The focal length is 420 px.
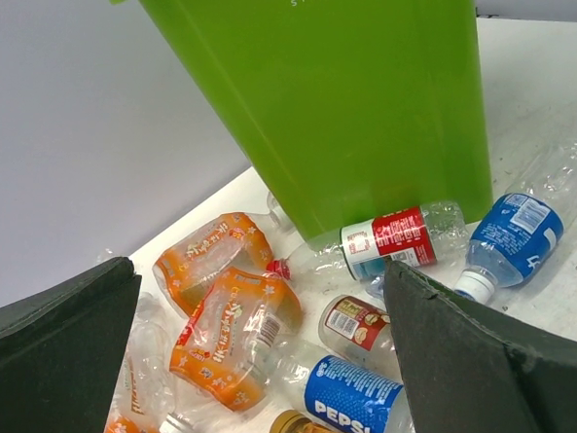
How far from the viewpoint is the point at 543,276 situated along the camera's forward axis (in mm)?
411

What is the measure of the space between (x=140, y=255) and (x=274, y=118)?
0.437 m

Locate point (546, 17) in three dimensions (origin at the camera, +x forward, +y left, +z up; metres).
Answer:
(0.779, -0.468, 0.363)

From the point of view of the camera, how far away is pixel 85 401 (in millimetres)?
108

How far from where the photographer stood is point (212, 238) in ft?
1.865

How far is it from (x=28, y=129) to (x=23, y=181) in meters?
0.080

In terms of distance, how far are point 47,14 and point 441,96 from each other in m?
0.519

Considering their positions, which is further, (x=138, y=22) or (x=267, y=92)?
(x=138, y=22)

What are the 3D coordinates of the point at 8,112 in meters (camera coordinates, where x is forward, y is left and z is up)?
(0.574, 0.395, 0.147)

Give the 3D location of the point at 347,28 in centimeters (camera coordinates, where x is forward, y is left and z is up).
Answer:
(33.9, -4.7, 15.0)

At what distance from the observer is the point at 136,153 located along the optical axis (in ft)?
2.243

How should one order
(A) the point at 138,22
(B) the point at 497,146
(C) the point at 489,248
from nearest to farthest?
(C) the point at 489,248, (B) the point at 497,146, (A) the point at 138,22

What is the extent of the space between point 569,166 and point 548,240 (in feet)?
0.315

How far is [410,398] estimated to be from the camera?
4.80 inches

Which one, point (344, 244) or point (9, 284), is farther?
point (9, 284)

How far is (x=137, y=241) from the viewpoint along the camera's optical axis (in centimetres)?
75.2

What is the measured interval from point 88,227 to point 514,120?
672 millimetres

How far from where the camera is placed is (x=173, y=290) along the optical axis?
1.706 feet

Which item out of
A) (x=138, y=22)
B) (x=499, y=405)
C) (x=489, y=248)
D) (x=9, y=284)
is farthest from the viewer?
(x=9, y=284)

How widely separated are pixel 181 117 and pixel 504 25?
23.51 inches

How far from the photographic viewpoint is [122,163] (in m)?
0.679

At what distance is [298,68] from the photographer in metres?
0.369

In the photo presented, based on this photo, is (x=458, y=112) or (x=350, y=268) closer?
(x=458, y=112)
